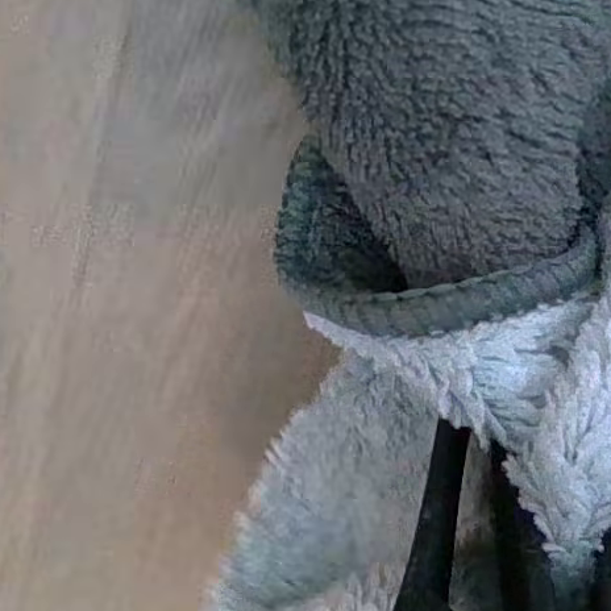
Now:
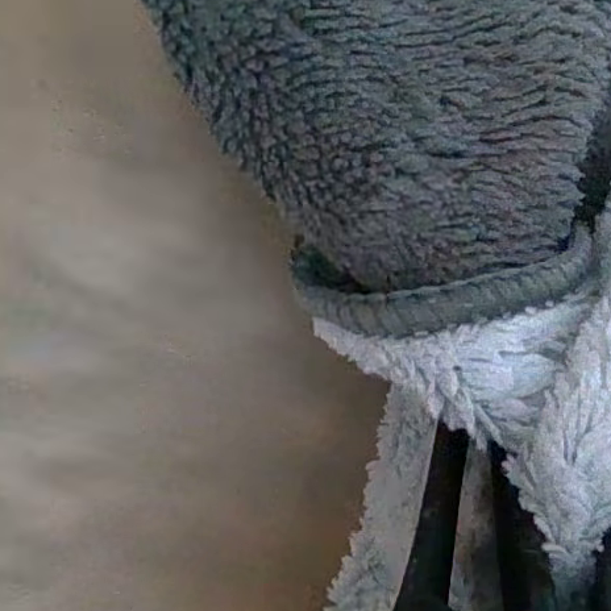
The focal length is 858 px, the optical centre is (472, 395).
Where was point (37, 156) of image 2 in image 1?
out of view
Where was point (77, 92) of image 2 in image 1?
out of view
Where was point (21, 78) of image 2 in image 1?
out of view
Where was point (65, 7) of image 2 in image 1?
out of view
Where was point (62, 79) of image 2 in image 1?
out of view
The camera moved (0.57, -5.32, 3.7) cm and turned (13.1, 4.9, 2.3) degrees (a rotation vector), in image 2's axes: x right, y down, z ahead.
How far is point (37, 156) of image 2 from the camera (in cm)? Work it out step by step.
Same point in image 1: out of view, so can't triangulate
Estimated depth ≈ 13.7 cm
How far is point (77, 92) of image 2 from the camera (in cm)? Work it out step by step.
Same point in image 1: out of view, so can't triangulate
Estimated depth ≈ 13.8 cm
